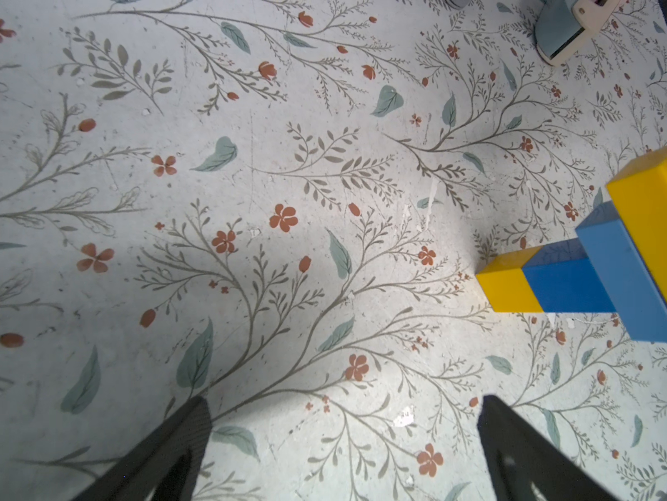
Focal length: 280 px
Input: Is the gap between the fingertips and the yellow brick at (502, 279) smaller than 38cm?
(1) No
(2) Yes
Output: (2) Yes
Input: Is the gap between the fingertips and the blue toy block at (616, 259) smaller than 7cm?
(1) Yes
(2) No
Output: (2) No
